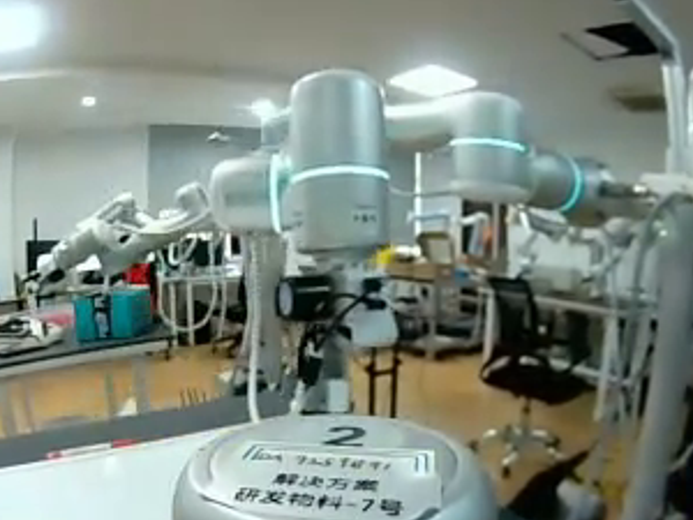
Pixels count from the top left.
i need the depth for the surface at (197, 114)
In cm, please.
496.4 centimetres
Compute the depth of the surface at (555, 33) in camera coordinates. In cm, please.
302.0 centimetres
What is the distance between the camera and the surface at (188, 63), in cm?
375.7 centimetres
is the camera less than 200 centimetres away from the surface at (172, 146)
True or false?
False
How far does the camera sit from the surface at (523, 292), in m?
2.427 metres
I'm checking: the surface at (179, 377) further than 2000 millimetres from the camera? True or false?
True
